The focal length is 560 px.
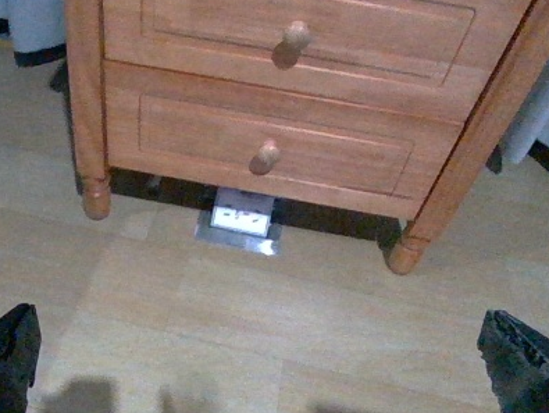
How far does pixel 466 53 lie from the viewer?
1.736 ft

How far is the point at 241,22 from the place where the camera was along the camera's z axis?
1.690ft

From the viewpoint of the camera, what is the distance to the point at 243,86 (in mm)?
565

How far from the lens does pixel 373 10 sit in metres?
0.502

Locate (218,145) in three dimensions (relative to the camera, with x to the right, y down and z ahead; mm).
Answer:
(-64, -69, 628)

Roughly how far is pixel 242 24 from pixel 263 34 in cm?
2.1

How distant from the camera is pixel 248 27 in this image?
51.8cm

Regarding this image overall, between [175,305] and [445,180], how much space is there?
1.131ft

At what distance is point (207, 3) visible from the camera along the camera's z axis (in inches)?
19.87

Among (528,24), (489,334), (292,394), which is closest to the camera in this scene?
(489,334)

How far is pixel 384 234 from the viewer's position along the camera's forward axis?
831 mm

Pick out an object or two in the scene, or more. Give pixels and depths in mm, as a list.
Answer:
- floor socket plate (242, 216): 774 mm

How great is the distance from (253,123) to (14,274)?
0.355 metres

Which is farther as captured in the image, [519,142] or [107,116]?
[519,142]

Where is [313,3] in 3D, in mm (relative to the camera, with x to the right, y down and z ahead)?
(33, -180, 499)

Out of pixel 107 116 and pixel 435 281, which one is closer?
pixel 107 116

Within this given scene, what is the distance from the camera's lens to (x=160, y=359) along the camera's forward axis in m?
0.622

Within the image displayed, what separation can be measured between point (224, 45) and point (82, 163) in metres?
0.250
